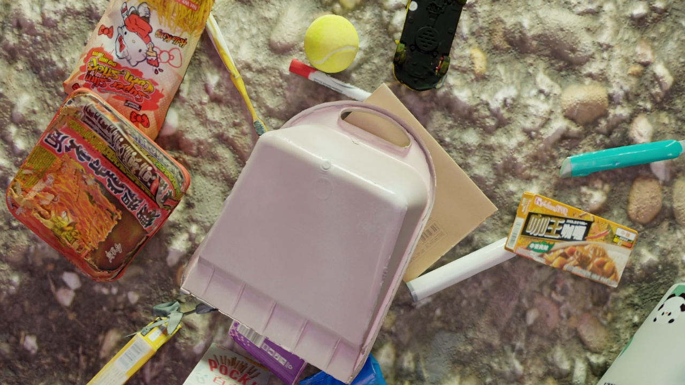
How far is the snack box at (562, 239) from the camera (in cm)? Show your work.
Endpoints: (514, 219), (627, 260)
True span ≈ 14.6 cm
Apparent span = √((627 − 514)² + (260 − 219)²) = 120 px
Focal length ≈ 490 px
Depth = focal length × true span ÷ apparent span = 490 × 14.6 ÷ 120 = 59.6 cm
